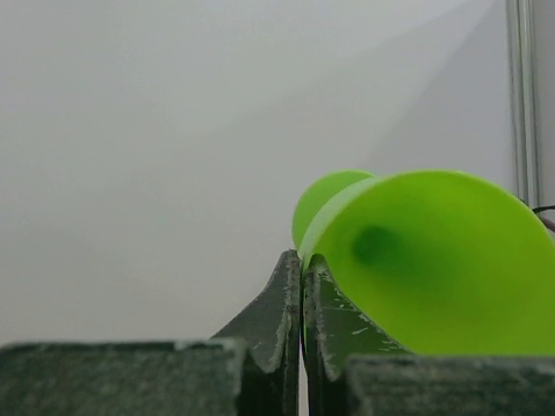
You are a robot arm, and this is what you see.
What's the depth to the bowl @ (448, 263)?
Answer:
16.7 centimetres
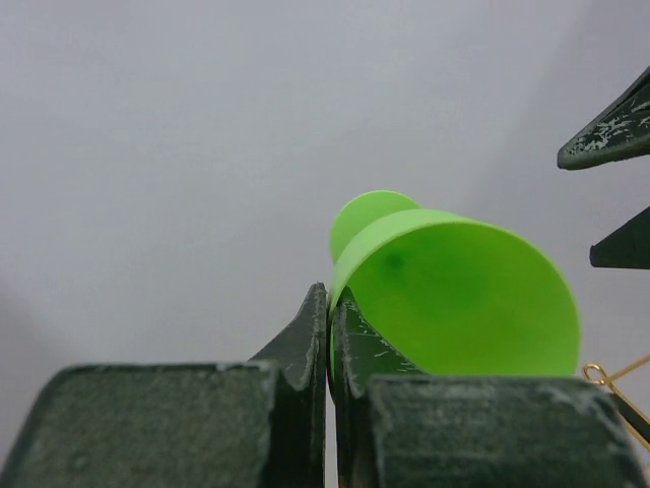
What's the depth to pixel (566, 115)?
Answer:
54.4 centimetres
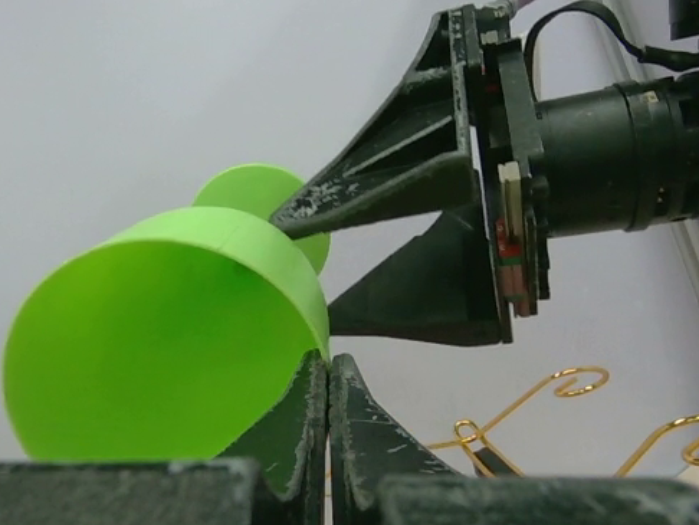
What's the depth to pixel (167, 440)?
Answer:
16.5 centimetres
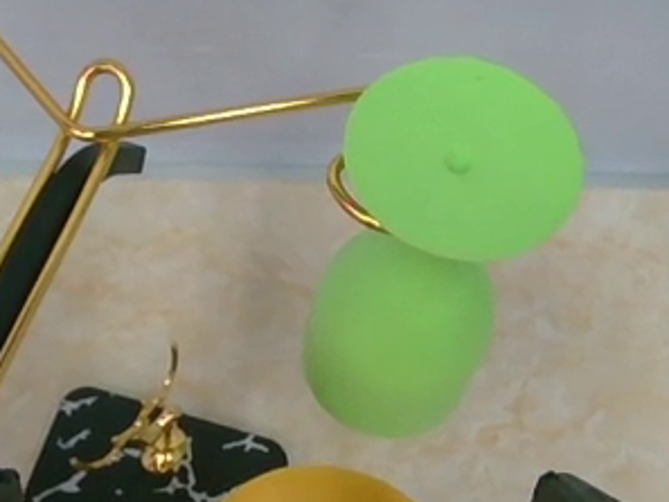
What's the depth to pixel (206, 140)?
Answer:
60.8 centimetres
